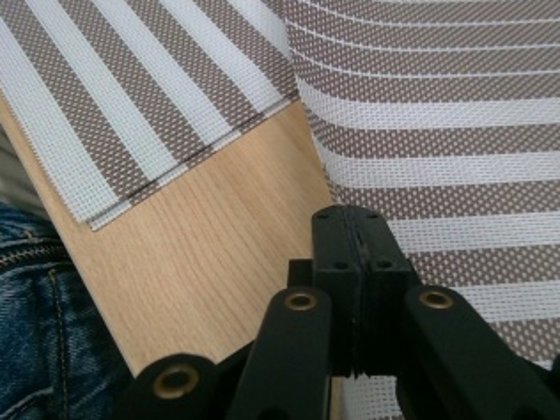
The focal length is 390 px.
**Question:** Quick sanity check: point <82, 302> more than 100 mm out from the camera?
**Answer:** yes

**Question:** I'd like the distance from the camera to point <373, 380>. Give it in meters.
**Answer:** approximately 0.090 m

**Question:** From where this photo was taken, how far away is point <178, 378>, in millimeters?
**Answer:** approximately 55 mm

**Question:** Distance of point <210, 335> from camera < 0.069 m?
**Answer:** no

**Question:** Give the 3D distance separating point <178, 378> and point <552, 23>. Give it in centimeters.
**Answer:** approximately 18.7 cm

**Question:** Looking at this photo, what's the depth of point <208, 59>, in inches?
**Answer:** approximately 6.1 in

